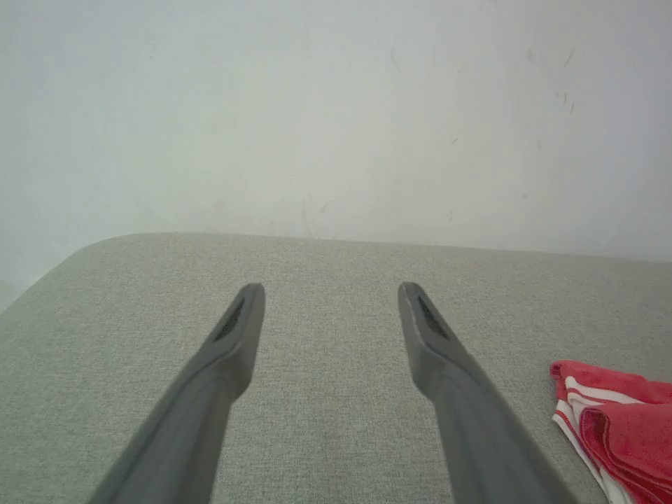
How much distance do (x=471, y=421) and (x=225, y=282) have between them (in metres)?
0.33

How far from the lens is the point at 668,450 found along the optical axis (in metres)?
0.20

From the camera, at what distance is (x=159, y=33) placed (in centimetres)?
47.2

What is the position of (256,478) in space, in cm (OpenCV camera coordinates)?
(-4.5, 12.7, 19.6)

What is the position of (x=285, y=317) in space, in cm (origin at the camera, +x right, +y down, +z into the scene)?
(-4.5, 5.8, 31.1)

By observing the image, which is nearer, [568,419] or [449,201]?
[568,419]

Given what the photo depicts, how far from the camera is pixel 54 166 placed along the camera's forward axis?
0.57m

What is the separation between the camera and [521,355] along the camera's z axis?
11.04 inches

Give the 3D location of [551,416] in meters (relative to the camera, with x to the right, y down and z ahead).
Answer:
(0.148, 0.114, 0.234)

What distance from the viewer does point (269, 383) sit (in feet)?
0.81

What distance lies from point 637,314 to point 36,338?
0.57 m

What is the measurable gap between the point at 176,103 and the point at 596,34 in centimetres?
64.2

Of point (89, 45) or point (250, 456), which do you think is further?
point (89, 45)

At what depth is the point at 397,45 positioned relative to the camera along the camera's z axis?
48.5 centimetres

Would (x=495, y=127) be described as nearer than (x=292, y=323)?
No

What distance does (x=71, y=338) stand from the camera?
0.29m

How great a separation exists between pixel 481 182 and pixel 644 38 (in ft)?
1.04

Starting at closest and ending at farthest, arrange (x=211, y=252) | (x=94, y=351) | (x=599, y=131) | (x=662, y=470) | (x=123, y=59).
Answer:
(x=662, y=470), (x=94, y=351), (x=211, y=252), (x=123, y=59), (x=599, y=131)

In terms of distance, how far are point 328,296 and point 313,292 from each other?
0.054ft

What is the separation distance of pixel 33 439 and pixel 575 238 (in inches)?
32.01

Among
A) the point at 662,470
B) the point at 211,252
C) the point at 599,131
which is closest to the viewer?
the point at 662,470

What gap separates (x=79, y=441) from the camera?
212mm

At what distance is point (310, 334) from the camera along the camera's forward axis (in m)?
0.29
